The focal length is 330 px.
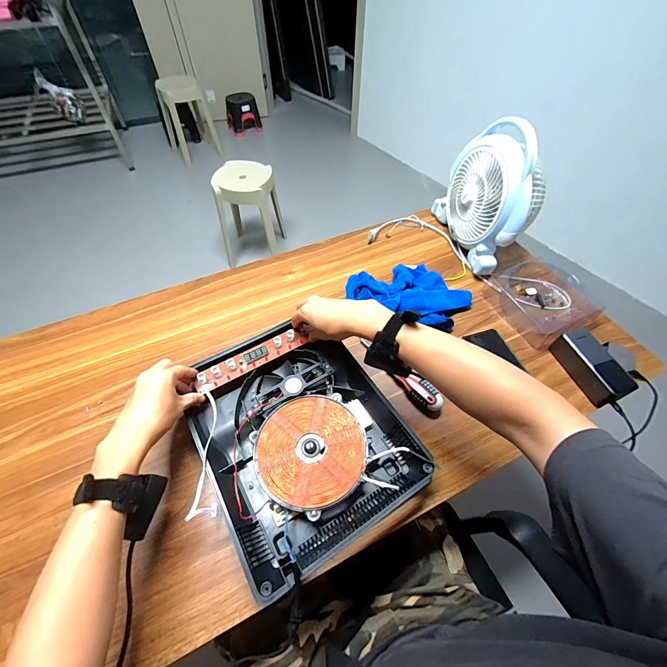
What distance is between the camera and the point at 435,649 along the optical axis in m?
0.380

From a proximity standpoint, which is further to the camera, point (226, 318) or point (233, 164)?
point (233, 164)

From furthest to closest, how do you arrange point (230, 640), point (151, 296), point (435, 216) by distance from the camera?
point (435, 216), point (151, 296), point (230, 640)

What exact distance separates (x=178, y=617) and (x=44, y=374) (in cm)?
46.2

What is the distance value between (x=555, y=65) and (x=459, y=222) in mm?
886

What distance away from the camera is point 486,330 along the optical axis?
0.641 metres

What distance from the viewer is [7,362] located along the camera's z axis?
59.2 centimetres

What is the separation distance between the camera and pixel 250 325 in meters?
0.657

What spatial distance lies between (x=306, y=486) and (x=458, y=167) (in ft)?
2.444

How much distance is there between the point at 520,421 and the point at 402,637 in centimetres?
44.8

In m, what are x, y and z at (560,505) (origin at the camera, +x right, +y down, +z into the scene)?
(0.207, 0.158, 0.301)

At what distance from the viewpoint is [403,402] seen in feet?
1.856

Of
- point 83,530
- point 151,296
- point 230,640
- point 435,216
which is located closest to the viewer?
point 83,530

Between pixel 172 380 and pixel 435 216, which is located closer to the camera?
pixel 172 380

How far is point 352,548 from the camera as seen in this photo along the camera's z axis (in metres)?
0.445

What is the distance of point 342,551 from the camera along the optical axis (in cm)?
44.1

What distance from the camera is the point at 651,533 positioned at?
9.45 inches

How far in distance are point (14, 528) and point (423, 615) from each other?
24.04 inches

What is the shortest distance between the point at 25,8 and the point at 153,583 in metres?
2.703

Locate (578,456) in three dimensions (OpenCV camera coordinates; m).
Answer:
(0.217, 0.109, 0.291)

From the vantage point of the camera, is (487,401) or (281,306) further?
(281,306)

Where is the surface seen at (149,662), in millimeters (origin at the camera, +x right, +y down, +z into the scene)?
(-210, 376, 377)

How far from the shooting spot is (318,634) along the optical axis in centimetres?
51.1
